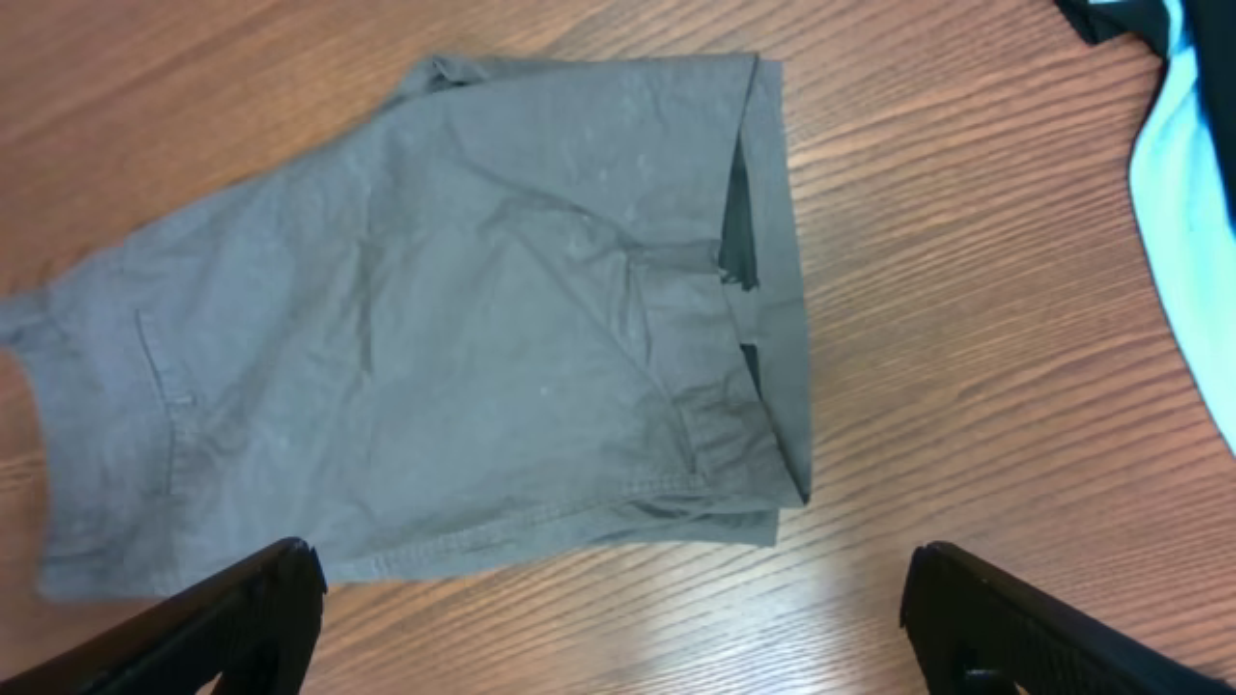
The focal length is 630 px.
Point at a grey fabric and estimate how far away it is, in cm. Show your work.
Location: (396, 363)
Opposite edges: (380, 106), (428, 575)
Size in the image = √((428 − 380)² + (575 − 106)²) = 471 px
Physical size ≈ 28.4 cm
Distance from the camera = focal length × physical size ÷ size in the image = 630 × 28.4 ÷ 471 = 38.0 cm
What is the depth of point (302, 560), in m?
0.090
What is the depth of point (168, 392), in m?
0.422
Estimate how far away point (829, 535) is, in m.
0.376
